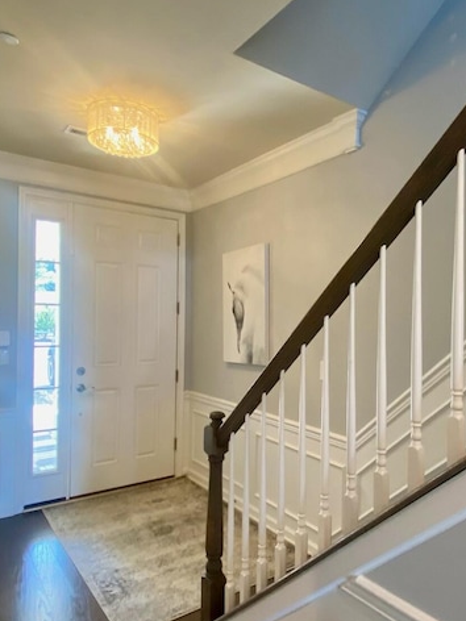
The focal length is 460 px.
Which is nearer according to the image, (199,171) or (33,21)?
(33,21)

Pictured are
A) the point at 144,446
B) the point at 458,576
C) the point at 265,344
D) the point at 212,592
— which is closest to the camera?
the point at 458,576

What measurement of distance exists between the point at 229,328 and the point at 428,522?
8.92ft

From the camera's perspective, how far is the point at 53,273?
12.2 feet

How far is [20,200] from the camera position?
359 centimetres

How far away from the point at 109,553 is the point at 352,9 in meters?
3.25

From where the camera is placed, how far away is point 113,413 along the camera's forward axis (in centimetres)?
392

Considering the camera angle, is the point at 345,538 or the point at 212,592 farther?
the point at 212,592

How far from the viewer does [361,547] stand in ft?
3.80

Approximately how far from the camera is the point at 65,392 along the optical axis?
3.73 metres

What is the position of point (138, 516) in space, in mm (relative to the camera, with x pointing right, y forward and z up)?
(-664, 3400, -1518)

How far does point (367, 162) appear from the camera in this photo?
2.49 m

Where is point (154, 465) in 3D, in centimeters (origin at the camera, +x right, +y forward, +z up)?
(-66, 410, -138)

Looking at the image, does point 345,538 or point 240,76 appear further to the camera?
point 240,76

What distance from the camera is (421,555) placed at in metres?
0.99

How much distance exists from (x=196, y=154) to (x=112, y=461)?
2.54 metres

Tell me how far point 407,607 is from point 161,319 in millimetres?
3364

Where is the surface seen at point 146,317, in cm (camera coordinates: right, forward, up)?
(-72, 409, -8)

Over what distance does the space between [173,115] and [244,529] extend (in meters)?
2.22

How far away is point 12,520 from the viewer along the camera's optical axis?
3408 mm

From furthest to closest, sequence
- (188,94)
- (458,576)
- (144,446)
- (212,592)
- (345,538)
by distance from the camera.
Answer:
(144,446) → (188,94) → (212,592) → (345,538) → (458,576)

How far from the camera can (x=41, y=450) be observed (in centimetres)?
365

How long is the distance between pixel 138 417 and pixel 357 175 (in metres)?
2.71
